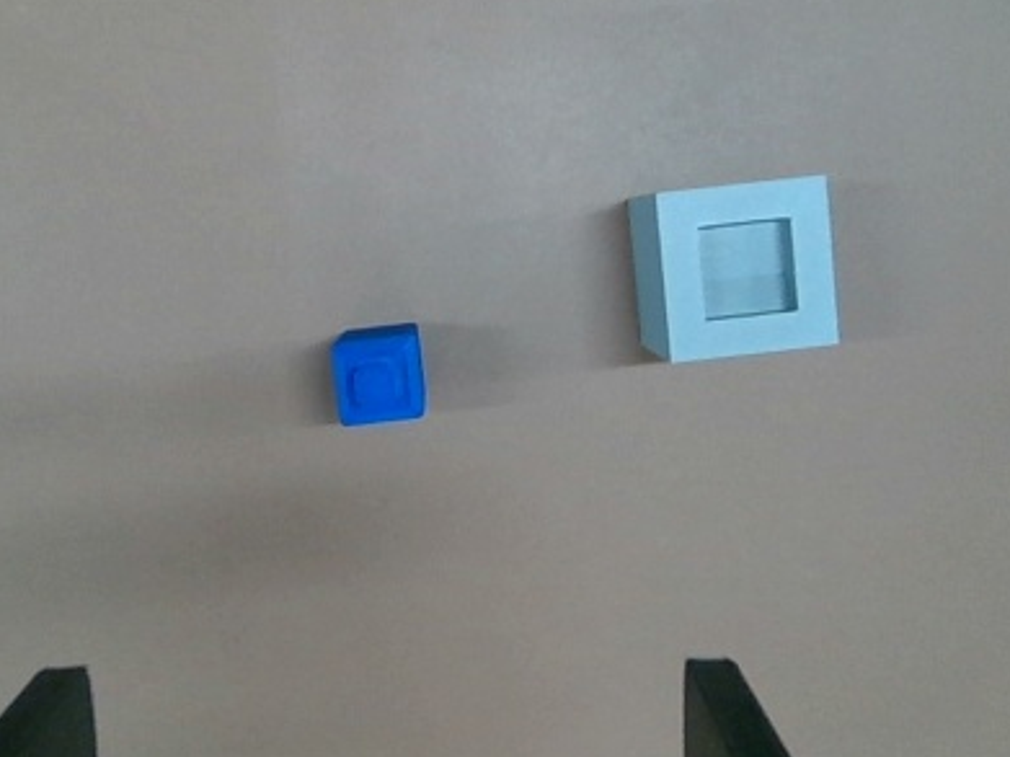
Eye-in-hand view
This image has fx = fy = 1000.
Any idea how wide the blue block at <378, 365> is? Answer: around 4.7 cm
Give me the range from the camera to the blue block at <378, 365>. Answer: around 52.2 cm
